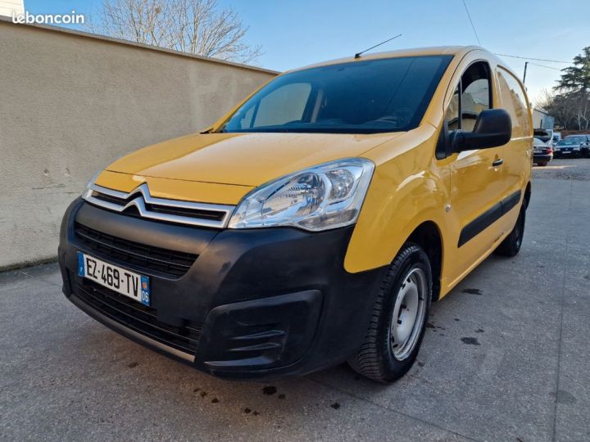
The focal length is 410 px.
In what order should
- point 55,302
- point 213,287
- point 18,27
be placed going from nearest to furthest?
point 213,287 < point 55,302 < point 18,27

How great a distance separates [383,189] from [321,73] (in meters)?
1.52

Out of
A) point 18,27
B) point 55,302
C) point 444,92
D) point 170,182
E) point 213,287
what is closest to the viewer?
point 213,287

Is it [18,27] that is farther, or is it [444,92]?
[18,27]

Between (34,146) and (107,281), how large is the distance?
280 centimetres

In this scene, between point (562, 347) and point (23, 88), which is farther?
point (23, 88)

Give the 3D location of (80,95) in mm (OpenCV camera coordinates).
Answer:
(-2136, -1254, 4105)

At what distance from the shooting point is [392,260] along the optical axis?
174 cm

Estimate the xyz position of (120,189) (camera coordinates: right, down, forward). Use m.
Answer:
(-0.80, -0.14, 1.87)

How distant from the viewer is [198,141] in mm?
2326

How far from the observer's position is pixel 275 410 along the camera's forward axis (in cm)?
180

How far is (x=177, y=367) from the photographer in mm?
2123

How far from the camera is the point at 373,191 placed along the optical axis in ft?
5.20

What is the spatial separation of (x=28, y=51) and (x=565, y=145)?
27.3m

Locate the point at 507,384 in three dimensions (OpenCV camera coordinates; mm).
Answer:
(1021, 785, 1977)

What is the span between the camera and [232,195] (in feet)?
5.05

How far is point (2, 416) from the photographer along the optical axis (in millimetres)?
1783

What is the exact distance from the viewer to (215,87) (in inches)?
215

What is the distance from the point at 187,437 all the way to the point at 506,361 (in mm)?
1649

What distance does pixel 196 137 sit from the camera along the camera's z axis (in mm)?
2473

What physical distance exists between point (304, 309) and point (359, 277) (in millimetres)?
258

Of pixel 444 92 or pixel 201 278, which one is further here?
pixel 444 92

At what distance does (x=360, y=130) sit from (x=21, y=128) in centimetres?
328
